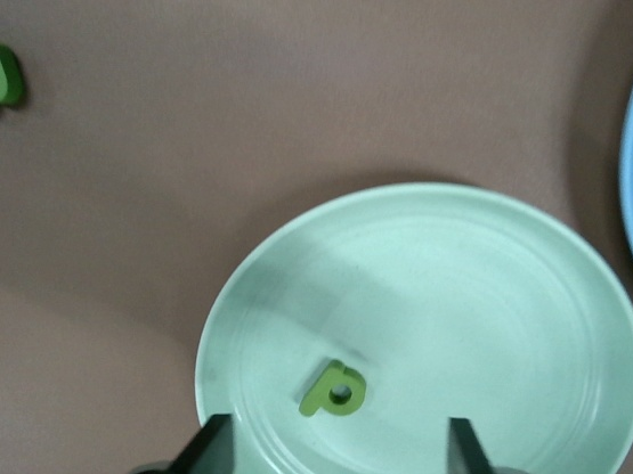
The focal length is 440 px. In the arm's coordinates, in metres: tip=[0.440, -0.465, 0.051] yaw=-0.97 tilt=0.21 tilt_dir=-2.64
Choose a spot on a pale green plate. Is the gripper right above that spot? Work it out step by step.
Pale green plate: pixel (546, 296)
Spot straight below the gripper: (348, 383)
Offset right in the image ≈ 0.090 m
Offset up in the image ≈ 0.040 m
Image right, in the arm's axes = (cos(yaw), sin(yaw)) = (cos(-0.97), sin(-0.97)) = (0.565, -0.825)
Image up, in the arm's axes = (-sin(yaw), cos(yaw)) = (0.825, 0.565)
Move = offset right · image right + offset up · image up = 0.090 · (0.565, -0.825) + 0.040 · (0.825, 0.565) = (0.084, -0.052) m
New position = tip + move = (0.440, -0.465) + (0.084, -0.052) = (0.524, -0.517) m
Distance to move = √(0.084² + (-0.052)²) = 0.099 m
Lined up (within 0.02 m)? 0.099 ≥ 0.02, so no
